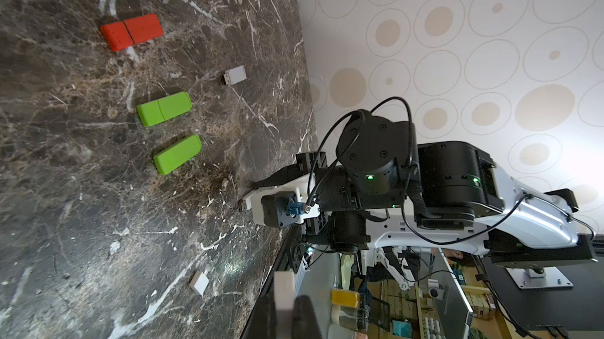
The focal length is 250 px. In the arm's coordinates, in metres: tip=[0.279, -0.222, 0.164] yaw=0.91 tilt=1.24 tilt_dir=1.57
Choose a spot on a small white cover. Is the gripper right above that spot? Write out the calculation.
Small white cover: at (284, 287)
Spot straight below the gripper: (58, 271)
Offset right in the image ≈ -0.001 m
Offset up in the image ≈ 0.008 m (measured parallel to the ground, though from here the point appears below the landing spot)
Image right, in the arm's axes = (cos(yaw), sin(yaw)) = (cos(0.91), sin(0.91)) = (0.614, 0.790)
Image up, in the arm's axes = (-sin(yaw), cos(yaw)) = (-0.790, 0.614)
Move = offset right × image right + offset up × image up = -0.001 × (0.614, 0.790) + 0.008 × (-0.790, 0.614) = (-0.007, 0.004) m
Goal = tip + move = (0.279, -0.222) + (-0.007, 0.004) = (0.272, -0.218) m
Distance to move = √((-0.007)² + 0.004²) = 0.008 m
Lined up (within 0.02 m)? 0.008 < 0.02, so yes
